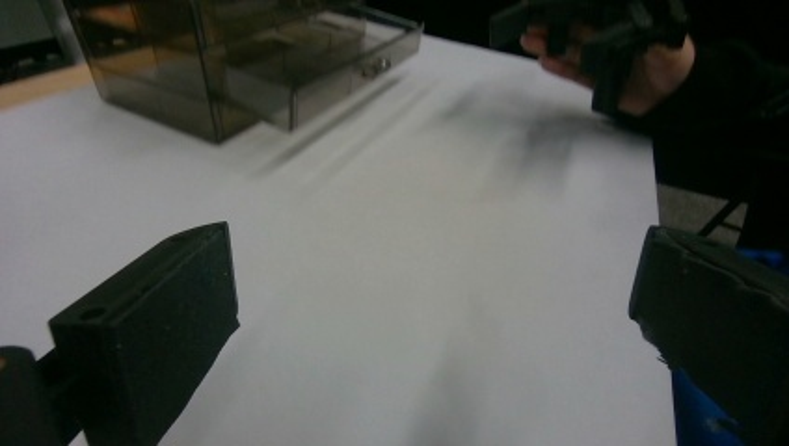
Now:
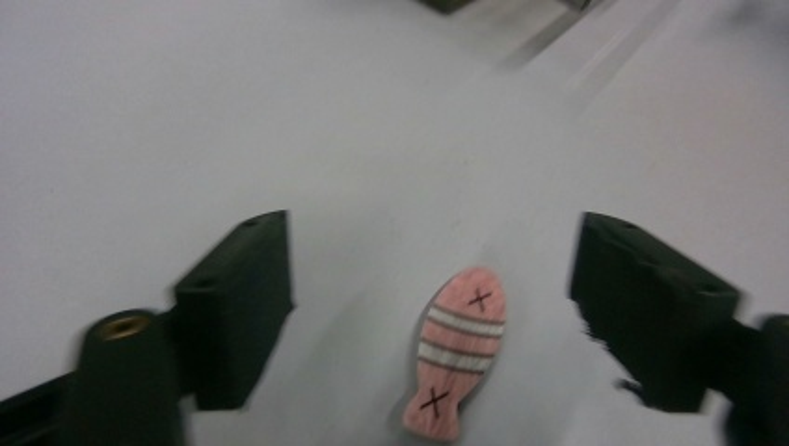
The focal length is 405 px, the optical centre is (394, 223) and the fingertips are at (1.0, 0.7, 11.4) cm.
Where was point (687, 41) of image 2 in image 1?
[407, 136]
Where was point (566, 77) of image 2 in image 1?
[304, 174]
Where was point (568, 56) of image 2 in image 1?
[310, 159]
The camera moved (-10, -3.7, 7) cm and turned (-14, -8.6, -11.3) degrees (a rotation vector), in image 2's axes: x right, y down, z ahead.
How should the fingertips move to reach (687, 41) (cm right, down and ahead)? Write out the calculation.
In image 1: (407, 136)
Lens distortion: small
With the camera's turn undone = (407, 136) rotated by (14, 8.6, 11.3) degrees = (502, 33)
Disparity in x = 502 - 687 = -185 px
Pixels from centre = 502 - 394 = 108 px
Depth = (focal length * move right - pixels from centre * move ahead) / disparity = (405 * (-10) - 108 * 7) / (-185) = (-4050 - 756) / (-185) = -4806 / (-185) = 26.0 cm
Right of the camera ~ 19.0 cm
Down from the camera ~ -11.8 cm
From the fingertips = (right, down, depth) - fingertips = (19.0, -11.8, 26.0) - (1.0, 0.7, 11.4) = (18.0, -12.5, 14.6) cm
Between the fingers? no
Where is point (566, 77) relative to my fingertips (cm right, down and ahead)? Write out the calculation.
In image 1: (304, 174)
Lens distortion: small
With the camera's turn undone = (304, 174) rotated by (14, 8.6, 11.3) degrees = (384, 59)
Disparity in x = 384 - 566 = -182 px
Pixels from centre = 384 - 394 = -10 px
Depth = (focal length * move right - pixels from centre * move ahead) / disparity = (405 * (-10) - (-10) * 7) / (-182) = (-4050 - (-70)) / (-182) = -3980 / (-182) = 21.9 cm
Right of the camera = (x - centre x) * depth / focal length = (566 - 394) * 21.9 / 405 = 9.3 cm
Down from the camera = (y - centre y) * depth / focal length = (77 - 223) * 21.9 / 405 = -7.9 cm
From the fingertips = (right, down, depth) - fingertips = (9.3, -7.9, 21.9) - (1.0, 0.7, 11.4) = (8.3, -8.6, 10.5) cm
Between the fingers? no
